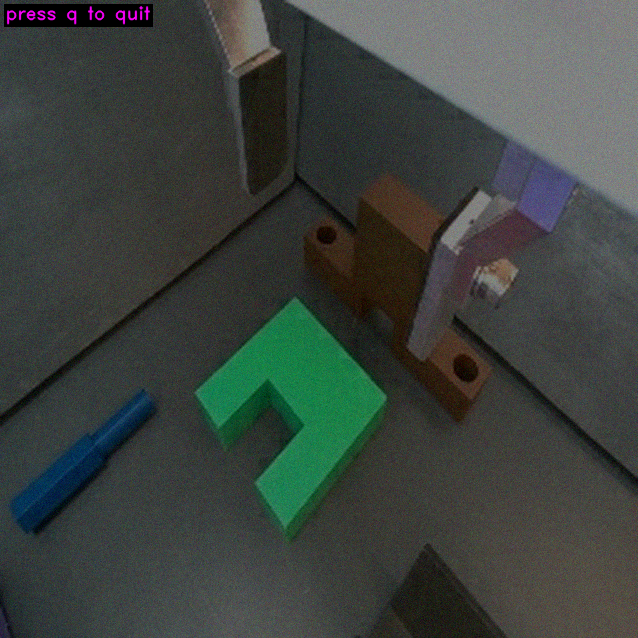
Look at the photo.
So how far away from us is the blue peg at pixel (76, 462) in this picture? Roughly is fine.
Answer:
It's roughly 27cm from the lens.
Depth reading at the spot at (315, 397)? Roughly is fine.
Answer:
The spot at (315, 397) sits about 28cm away.
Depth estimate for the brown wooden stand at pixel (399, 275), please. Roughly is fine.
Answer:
The camera is 28cm from the brown wooden stand at pixel (399, 275).
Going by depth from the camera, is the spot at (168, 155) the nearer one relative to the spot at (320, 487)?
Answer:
no
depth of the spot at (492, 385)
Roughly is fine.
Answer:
Close to 32cm.
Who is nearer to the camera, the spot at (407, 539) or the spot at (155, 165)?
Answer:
The spot at (407, 539) is closer to the camera.
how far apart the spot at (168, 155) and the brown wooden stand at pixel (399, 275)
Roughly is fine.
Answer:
I get 23cm.
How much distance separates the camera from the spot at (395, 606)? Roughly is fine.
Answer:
About 24cm.
